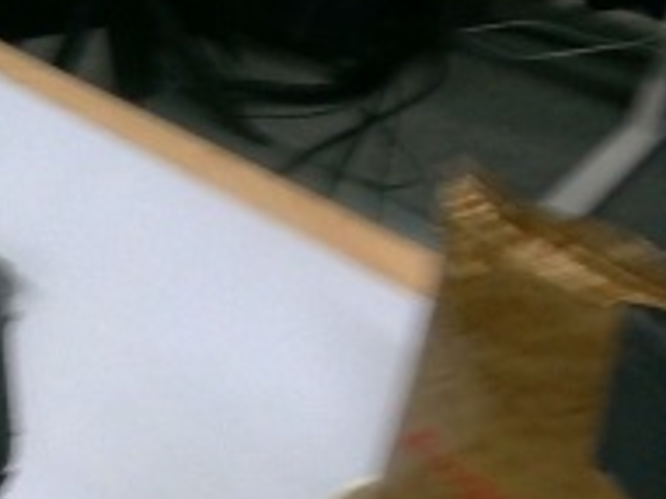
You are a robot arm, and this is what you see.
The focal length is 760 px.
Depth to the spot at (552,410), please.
I'd say 204 mm.

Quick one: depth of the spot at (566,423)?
203 mm, roughly.

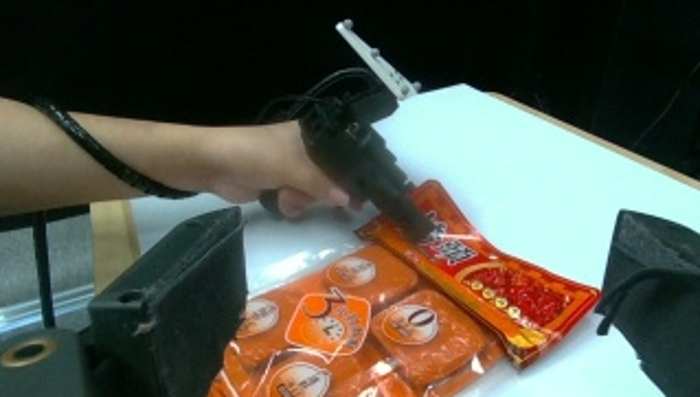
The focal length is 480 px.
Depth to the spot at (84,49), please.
I'd say 1123 mm.

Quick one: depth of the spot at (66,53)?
1115 mm, roughly.

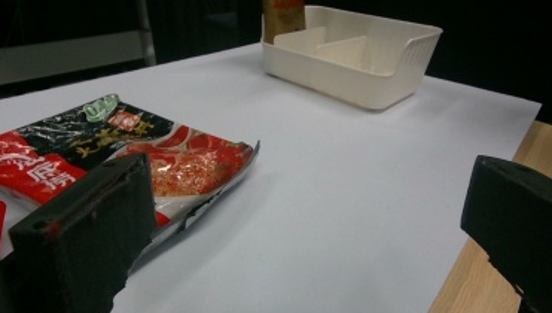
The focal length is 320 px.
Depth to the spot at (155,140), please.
I'd say 290 mm.

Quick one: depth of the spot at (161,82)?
474 mm, roughly.

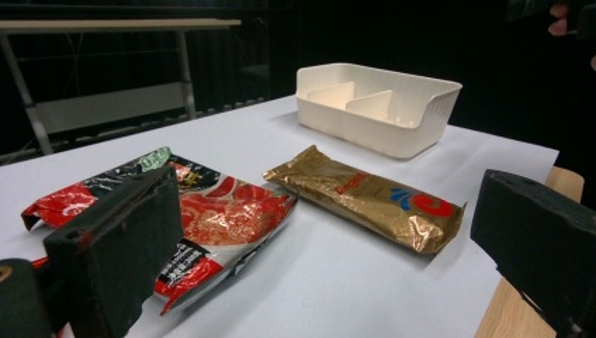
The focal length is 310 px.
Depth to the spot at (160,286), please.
I'd say 185 mm.

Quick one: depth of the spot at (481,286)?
237 mm, roughly.

